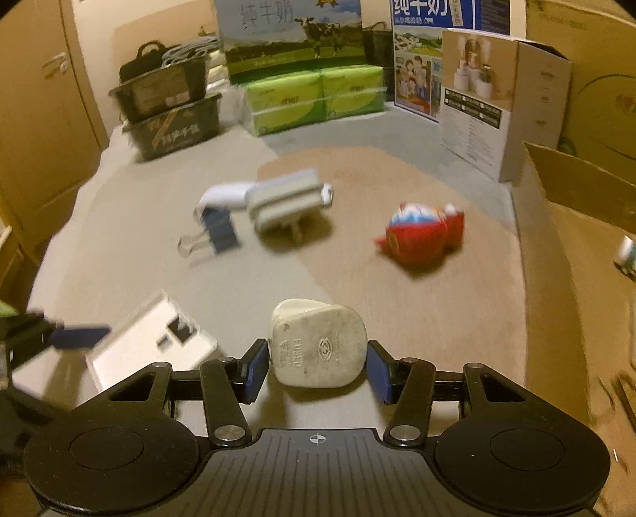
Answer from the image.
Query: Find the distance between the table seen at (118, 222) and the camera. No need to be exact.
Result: 33 cm.
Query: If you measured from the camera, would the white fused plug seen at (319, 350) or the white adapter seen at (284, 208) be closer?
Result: The white fused plug.
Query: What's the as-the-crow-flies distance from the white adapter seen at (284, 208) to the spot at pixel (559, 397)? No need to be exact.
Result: 22 cm.
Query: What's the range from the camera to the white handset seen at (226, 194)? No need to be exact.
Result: 30 cm.
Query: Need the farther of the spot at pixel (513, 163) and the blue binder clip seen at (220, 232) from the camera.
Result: The spot at pixel (513, 163).
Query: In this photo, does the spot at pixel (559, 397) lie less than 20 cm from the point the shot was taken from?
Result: Yes.
